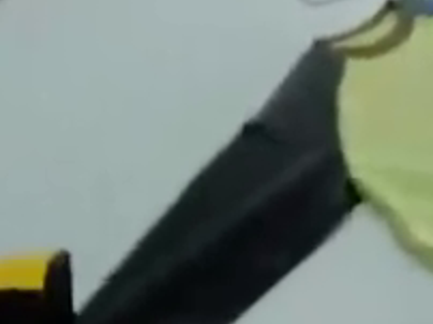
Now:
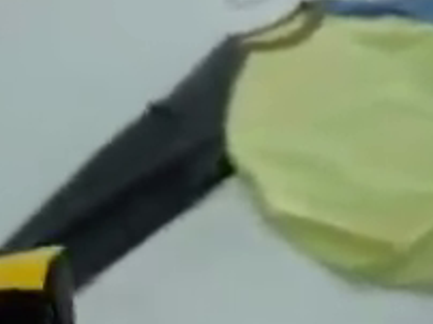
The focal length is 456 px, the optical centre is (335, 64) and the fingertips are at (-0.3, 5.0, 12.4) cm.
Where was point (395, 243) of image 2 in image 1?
out of view
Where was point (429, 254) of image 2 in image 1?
out of view
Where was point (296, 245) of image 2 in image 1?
out of view
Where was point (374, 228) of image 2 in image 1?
out of view
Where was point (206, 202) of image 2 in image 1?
[339, 232]
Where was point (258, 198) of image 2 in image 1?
[395, 226]
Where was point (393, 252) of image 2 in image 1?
out of view
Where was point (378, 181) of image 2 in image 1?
out of view
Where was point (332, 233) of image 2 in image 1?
out of view
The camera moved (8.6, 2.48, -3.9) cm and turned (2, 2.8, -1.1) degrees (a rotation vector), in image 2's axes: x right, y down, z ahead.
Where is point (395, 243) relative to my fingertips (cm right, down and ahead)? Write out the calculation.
Same point in image 1: out of view, so can't triangulate
Depth: about 29.6 cm
Right of the camera: about 4.1 cm
Down from the camera: about 12.4 cm
From the fingertips = (right, down, depth) - fingertips = (4.1, 12.4, 29.6) - (-0.3, 5.0, 12.4) = (4.4, 7.4, 17.2) cm
Would closing now pinch that exact spot? no
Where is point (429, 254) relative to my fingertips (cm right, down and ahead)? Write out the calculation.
Same point in image 1: out of view, so can't triangulate
Depth: about 28.6 cm
Right of the camera: about 6.4 cm
Down from the camera: about 12.9 cm
From the fingertips = (right, down, depth) - fingertips = (6.4, 12.9, 28.6) - (-0.3, 5.0, 12.4) = (6.7, 7.9, 16.2) cm
Would closing now pinch that exact spot? no
